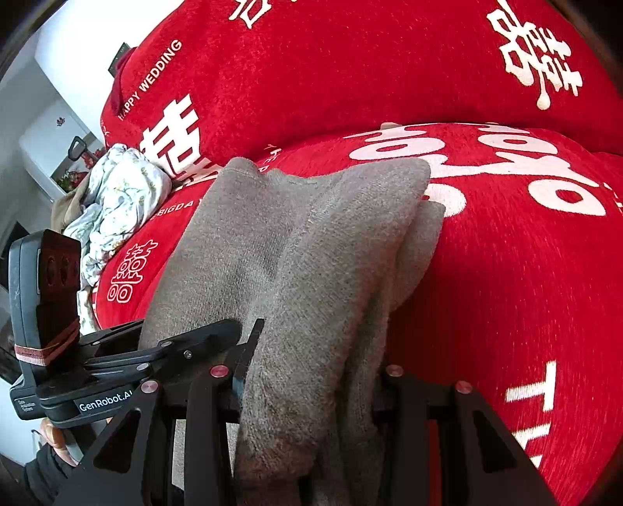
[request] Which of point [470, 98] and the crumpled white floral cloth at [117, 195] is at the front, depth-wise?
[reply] Out of point [470, 98] and the crumpled white floral cloth at [117, 195], closest to the camera is point [470, 98].
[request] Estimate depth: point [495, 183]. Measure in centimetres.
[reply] From the lens, point [495, 183] is about 17.5 centimetres away.
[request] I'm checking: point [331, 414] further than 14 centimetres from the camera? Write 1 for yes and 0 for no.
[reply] 0
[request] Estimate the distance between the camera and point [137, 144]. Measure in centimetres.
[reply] From the viewpoint of this photo, point [137, 144] is 62.5 centimetres away.
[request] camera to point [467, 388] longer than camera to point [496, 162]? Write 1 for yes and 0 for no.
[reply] 0
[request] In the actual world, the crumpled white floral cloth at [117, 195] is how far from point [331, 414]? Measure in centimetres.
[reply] A string stretched from the crumpled white floral cloth at [117, 195] to point [331, 414] would measure 83.6 centimetres.
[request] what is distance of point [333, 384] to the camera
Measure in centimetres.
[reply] As far as I can tell, point [333, 384] is 7.1 centimetres from the camera.
